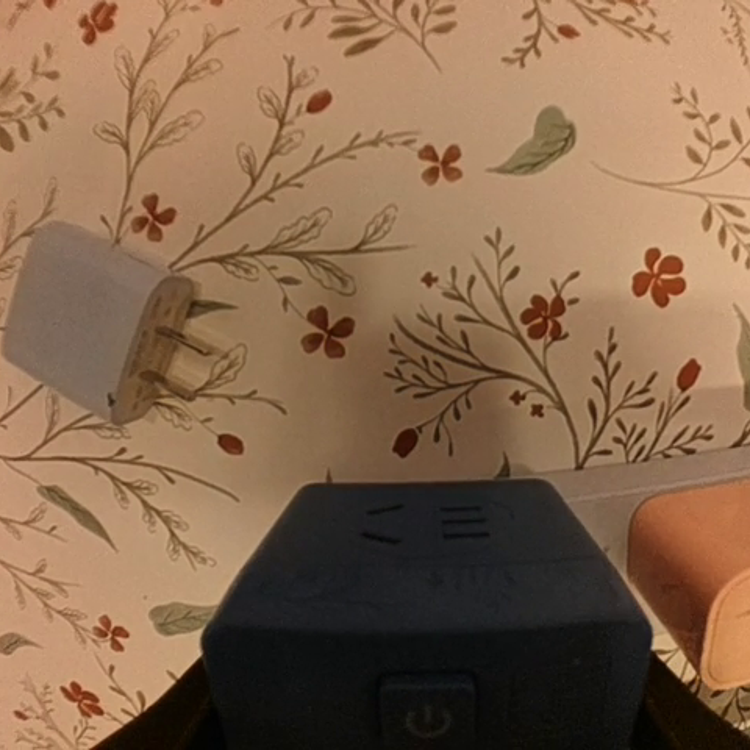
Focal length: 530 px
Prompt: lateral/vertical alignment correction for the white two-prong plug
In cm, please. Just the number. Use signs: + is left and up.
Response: [+8.0, +5.2]

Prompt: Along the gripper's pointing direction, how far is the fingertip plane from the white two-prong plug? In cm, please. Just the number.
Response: 4.4

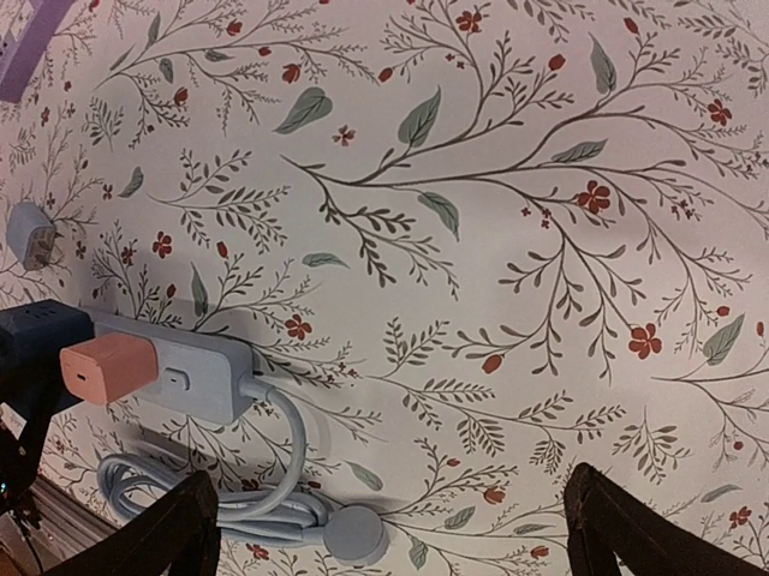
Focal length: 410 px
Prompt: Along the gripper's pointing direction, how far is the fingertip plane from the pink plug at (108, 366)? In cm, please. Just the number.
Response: 7.7

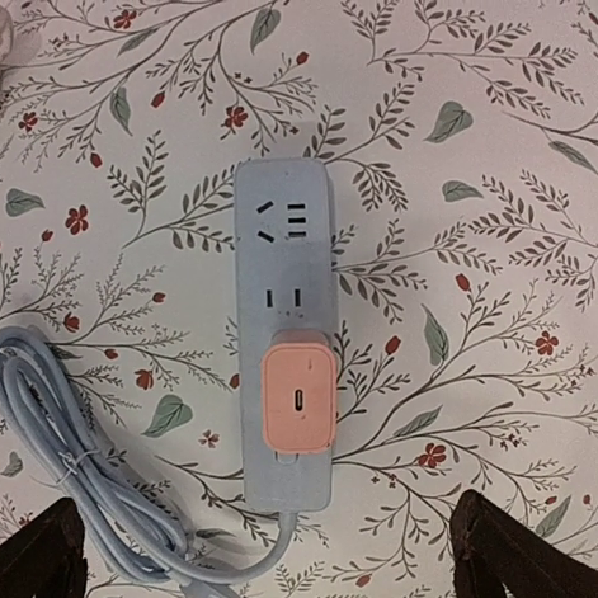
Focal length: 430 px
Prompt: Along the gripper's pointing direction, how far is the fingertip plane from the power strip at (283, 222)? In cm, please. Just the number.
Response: 12.9

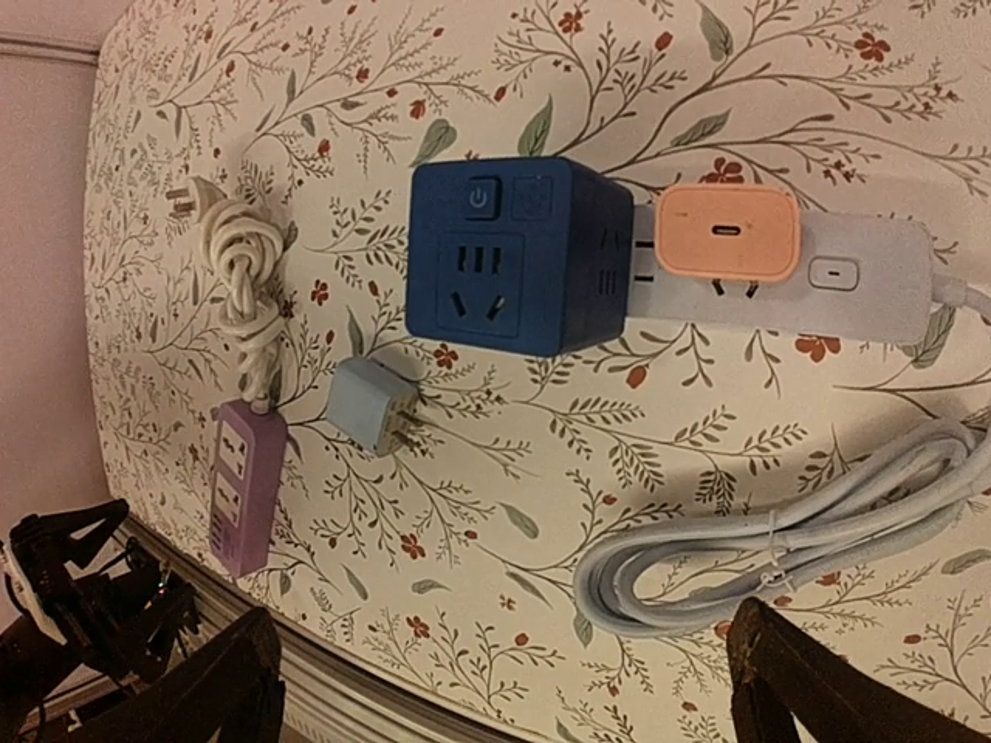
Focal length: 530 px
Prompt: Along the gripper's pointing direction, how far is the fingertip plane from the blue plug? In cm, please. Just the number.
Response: 8.9

